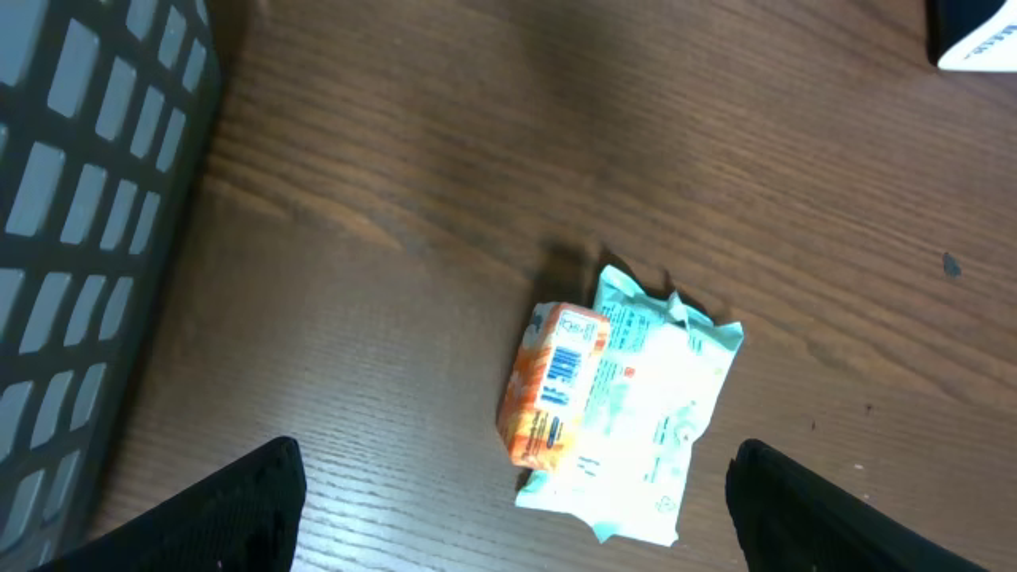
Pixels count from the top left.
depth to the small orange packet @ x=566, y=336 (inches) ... 9.1
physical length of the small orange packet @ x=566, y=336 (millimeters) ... 74
